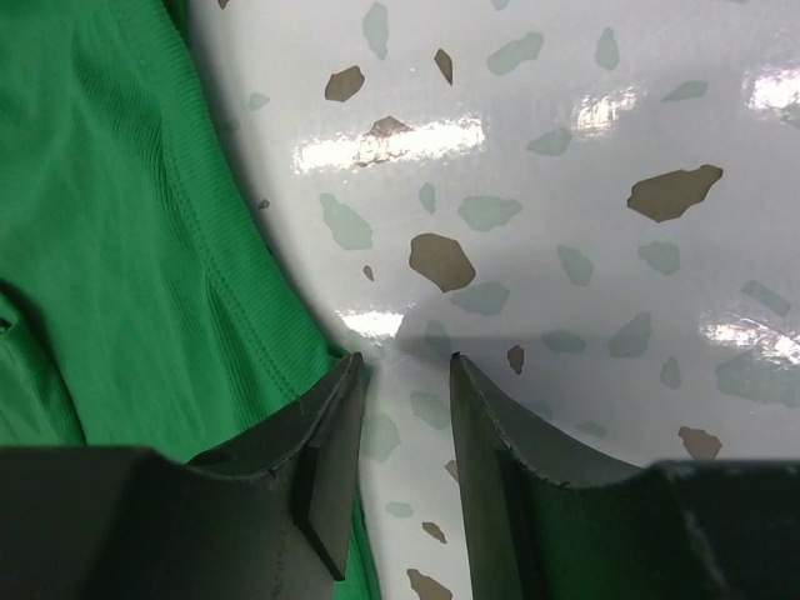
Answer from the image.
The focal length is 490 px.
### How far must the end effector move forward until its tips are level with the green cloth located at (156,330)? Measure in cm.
4.1 cm

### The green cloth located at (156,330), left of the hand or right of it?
left

